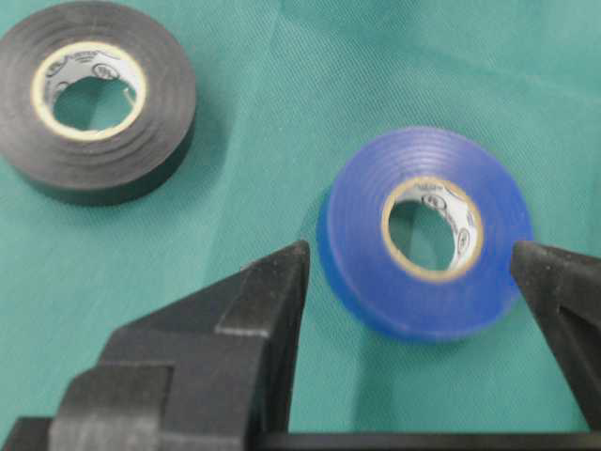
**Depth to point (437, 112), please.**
24.1 centimetres

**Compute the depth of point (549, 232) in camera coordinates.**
23.5 centimetres

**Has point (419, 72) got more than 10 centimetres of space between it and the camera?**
yes

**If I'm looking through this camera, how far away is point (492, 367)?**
21.6 centimetres

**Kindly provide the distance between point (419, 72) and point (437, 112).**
1.8 centimetres

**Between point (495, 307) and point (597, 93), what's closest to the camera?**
point (495, 307)

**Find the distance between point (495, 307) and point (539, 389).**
4.0 centimetres

